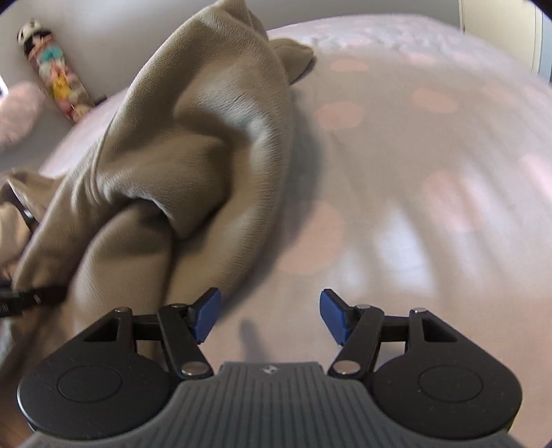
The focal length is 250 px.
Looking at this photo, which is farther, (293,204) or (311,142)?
(311,142)

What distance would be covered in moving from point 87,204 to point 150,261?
0.087m

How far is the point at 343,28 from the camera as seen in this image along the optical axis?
0.589 meters

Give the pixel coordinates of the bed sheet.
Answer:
(413, 172)

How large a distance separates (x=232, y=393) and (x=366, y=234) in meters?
0.167

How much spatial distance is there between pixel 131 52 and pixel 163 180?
6.520ft

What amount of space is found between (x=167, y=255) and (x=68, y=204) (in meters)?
0.119

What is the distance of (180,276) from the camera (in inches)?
8.04

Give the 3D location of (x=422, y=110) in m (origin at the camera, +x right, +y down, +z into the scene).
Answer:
(0.191, -0.155, 0.263)

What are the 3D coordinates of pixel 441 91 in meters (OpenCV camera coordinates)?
(0.249, -0.208, 0.280)

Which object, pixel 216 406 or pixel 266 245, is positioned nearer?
pixel 216 406

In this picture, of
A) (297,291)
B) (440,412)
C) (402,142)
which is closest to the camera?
(440,412)

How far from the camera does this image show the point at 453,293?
0.145 meters

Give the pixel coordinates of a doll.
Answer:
(52, 68)

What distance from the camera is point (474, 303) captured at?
0.135 metres

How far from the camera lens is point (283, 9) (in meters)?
1.237

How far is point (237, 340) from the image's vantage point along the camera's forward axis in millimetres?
171

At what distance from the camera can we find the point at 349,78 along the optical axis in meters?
0.346

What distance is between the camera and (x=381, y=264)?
0.174m
